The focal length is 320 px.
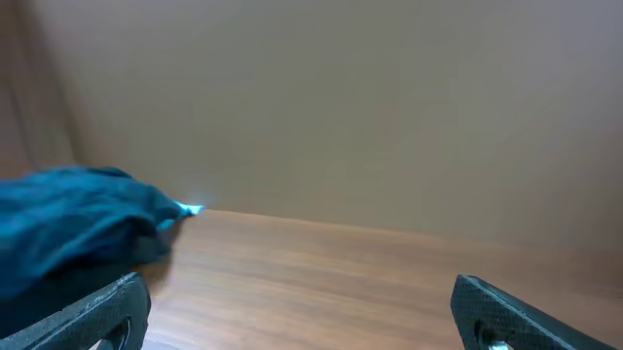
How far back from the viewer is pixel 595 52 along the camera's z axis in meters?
0.44

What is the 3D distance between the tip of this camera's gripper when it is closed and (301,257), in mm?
473

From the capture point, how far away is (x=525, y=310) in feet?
0.23

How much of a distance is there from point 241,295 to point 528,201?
49.1 cm

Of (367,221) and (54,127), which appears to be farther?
(54,127)

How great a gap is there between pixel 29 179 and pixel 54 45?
0.53 meters

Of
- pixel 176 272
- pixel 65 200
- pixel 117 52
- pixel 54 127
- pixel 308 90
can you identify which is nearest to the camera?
pixel 65 200

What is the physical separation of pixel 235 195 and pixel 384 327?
1.589ft

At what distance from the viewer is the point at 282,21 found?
577mm

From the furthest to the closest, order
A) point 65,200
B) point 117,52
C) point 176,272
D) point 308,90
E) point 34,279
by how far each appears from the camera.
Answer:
point 117,52
point 308,90
point 176,272
point 65,200
point 34,279

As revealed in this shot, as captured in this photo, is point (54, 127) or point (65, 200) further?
point (54, 127)

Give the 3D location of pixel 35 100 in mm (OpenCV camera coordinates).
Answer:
(-738, -199, 845)

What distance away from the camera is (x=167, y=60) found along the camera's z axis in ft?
2.31

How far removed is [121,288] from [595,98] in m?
0.61

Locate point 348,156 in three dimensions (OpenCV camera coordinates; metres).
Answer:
(0.078, -0.035, 0.624)

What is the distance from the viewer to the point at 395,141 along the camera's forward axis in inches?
22.83

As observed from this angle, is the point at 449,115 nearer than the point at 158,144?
Yes

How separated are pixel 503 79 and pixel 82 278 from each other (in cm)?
69.0

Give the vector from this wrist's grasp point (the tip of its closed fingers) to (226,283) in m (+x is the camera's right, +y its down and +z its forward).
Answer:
(-0.128, 0.136, 0.395)

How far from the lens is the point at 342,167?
63.7 centimetres

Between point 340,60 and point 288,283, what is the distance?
1.281ft

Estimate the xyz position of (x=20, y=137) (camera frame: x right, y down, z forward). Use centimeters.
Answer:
(-75.3, -9.5, 81.9)

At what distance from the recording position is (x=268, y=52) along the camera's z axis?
0.61 m

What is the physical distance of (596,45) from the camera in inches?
17.07

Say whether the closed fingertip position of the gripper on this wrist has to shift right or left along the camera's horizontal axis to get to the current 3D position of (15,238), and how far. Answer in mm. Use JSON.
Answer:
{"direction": "left", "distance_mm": 374}

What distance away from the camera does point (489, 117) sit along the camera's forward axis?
51.1 cm

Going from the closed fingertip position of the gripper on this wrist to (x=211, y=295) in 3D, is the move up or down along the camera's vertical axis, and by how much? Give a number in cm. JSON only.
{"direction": "down", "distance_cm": 14.4}
